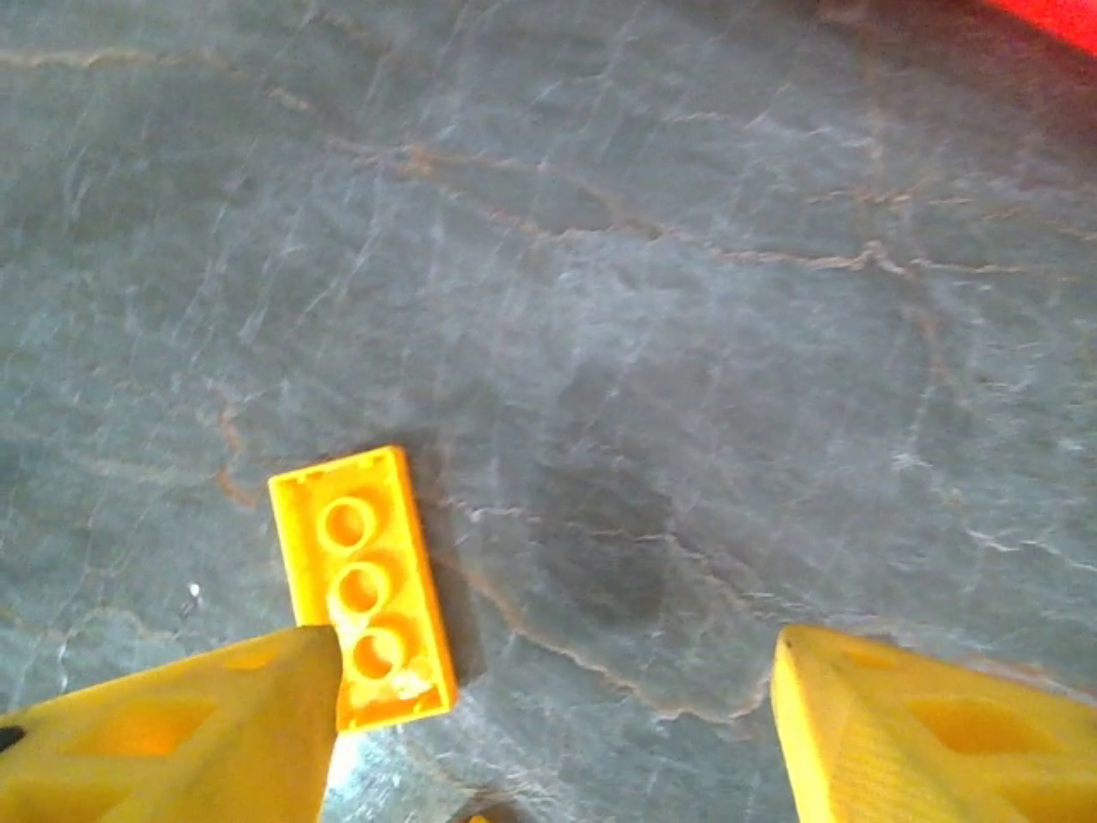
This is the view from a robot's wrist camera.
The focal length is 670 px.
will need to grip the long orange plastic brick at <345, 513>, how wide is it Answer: 34 mm
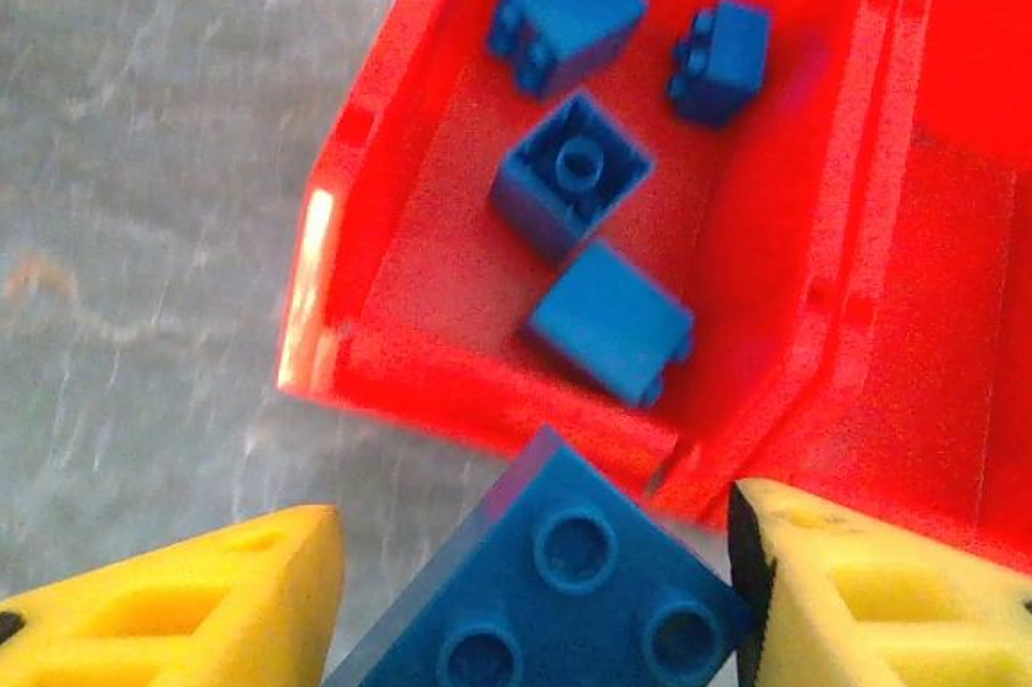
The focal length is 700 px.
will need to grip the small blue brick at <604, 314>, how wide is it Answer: 38 mm
